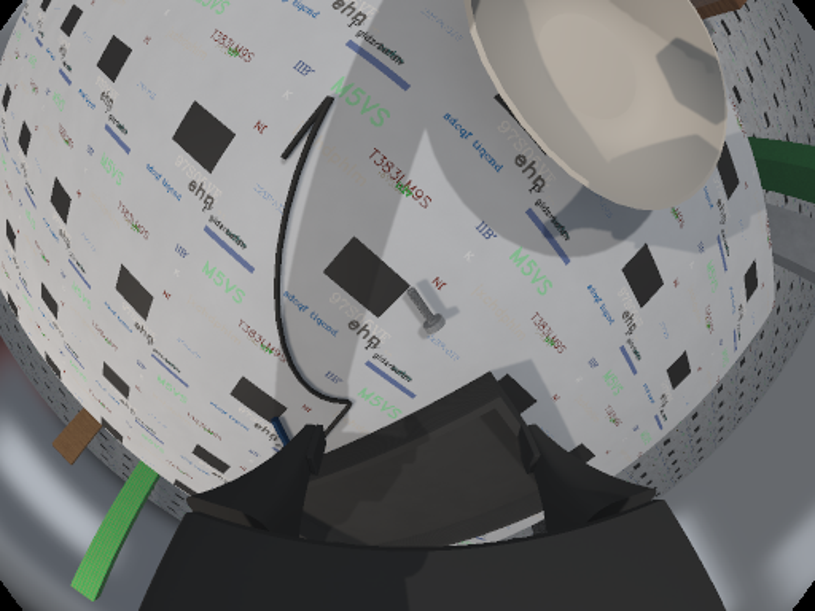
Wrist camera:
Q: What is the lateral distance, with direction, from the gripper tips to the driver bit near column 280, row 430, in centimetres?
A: Left by 11.7 centimetres
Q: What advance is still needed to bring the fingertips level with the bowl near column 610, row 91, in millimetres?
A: Approx. 102 millimetres
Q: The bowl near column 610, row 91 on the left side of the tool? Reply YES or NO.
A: NO
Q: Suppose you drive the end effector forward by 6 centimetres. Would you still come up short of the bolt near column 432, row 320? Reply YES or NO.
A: YES
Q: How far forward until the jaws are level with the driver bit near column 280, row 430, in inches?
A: Approx. 4.5 inches
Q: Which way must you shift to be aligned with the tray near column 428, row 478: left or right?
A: Right
